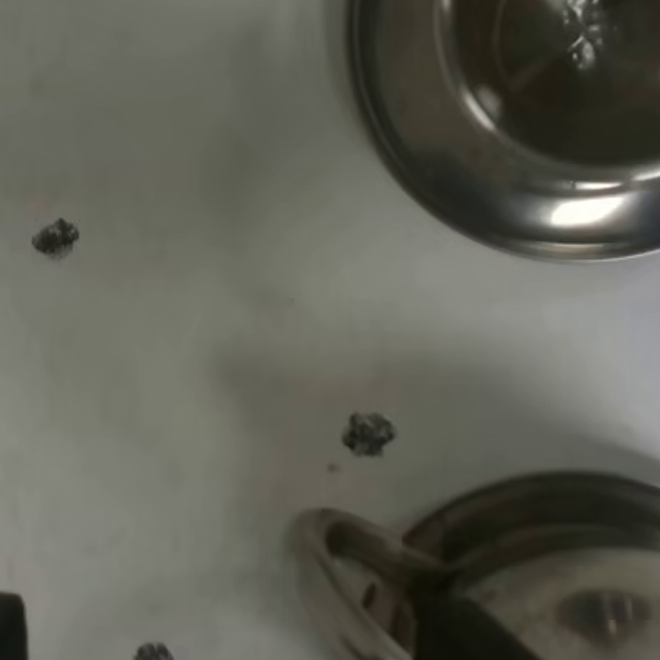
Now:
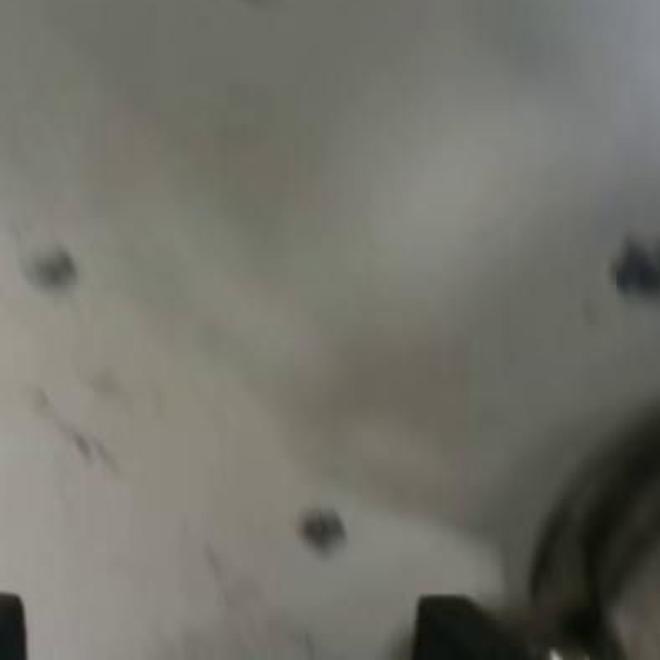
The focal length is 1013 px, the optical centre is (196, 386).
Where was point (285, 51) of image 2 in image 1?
[78, 287]
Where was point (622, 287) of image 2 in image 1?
[352, 448]
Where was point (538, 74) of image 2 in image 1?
[263, 296]
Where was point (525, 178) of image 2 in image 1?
[266, 370]
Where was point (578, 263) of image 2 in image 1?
[315, 431]
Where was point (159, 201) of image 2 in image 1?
out of view
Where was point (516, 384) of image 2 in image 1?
[286, 526]
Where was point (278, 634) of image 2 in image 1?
out of view
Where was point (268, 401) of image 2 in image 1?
[98, 555]
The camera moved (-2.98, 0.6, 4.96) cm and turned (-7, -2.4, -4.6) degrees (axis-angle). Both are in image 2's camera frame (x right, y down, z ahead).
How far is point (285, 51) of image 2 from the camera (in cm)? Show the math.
Match in image 1: (78, 287)
Lens distortion: small
Without the rotation = (78, 287) rotated by (7, 2.4, 4.6) degrees = (132, 153)
Parallax in x = 132 - 285 = -153 px
Pixels from centre = 132 - 196 = -64 px
Depth = (focal length * move right - pixels from centre * move ahead) / parallax = (1013 * (-2.98) - (-64) * 4.96) / (-153) = (-3018.74 - (-317.44)) / (-153) = -2701.3 / (-153) = 17.7 cm
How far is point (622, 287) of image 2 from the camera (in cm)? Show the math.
Match in image 1: (352, 448)
Lens distortion: small
Without the rotation = (352, 448) rotated by (7, 2.4, 4.6) degrees = (395, 338)
Parallax in x = 395 - 622 = -227 px
Pixels from centre = 395 - 196 = 199 px
Depth = (focal length * move right - pixels from centre * move ahead) / parallax = (1013 * (-2.98) - 199 * 4.96) / (-227) = (-3018.74 - 987.04) / (-227) = -4005.78 / (-227) = 17.6 cm
